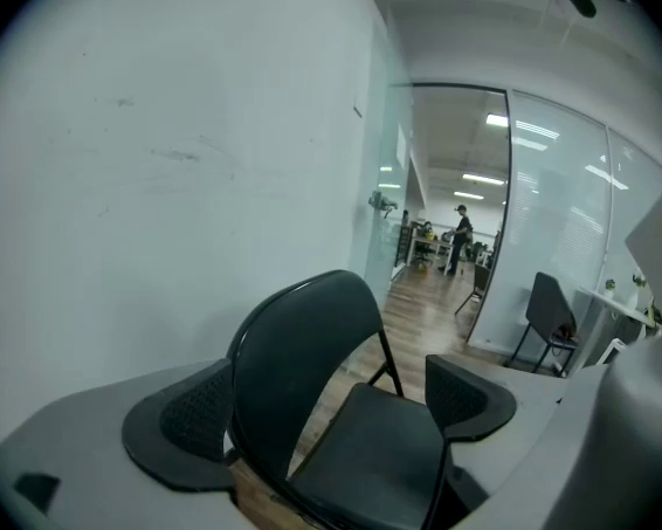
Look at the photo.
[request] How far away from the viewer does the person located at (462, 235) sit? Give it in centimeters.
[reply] Estimated at 359.9 cm.
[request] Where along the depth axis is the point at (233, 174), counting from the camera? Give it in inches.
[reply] The depth is 13.1 in.
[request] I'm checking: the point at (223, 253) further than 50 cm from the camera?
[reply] No.
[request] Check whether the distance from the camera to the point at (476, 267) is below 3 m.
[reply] Yes.
